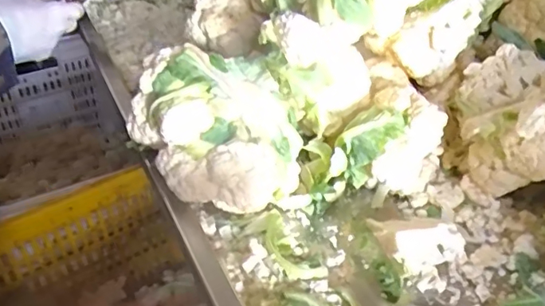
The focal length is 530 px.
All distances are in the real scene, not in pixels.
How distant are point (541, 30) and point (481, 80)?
0.412 ft

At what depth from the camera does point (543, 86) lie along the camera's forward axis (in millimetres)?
556

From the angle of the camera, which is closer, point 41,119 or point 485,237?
point 485,237

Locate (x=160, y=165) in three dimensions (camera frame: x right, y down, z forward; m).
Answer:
(-0.102, 0.011, 0.481)

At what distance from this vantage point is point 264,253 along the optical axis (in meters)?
0.507

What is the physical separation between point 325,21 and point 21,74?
2.823 feet

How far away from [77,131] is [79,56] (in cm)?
16.8

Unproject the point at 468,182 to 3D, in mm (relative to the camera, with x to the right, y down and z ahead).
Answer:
(213, 31, 569)

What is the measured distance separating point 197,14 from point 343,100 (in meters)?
0.229

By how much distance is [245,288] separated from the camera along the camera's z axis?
18.41 inches

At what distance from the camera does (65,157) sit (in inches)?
46.50

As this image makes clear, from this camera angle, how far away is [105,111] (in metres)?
1.242

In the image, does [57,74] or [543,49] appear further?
[57,74]

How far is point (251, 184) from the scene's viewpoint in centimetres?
47.8

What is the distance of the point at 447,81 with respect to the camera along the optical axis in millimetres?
637

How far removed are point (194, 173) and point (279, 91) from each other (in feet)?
0.452

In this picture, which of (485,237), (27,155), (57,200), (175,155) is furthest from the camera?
(27,155)

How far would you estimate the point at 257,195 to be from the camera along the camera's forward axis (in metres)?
0.488

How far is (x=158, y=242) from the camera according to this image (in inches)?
35.53

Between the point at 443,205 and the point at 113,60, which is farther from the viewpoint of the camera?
the point at 113,60

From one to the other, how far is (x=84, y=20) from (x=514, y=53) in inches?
22.24

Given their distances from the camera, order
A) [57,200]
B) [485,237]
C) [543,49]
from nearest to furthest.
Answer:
[485,237]
[543,49]
[57,200]

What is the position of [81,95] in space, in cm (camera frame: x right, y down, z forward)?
(-43.9, -13.3, 121.3)
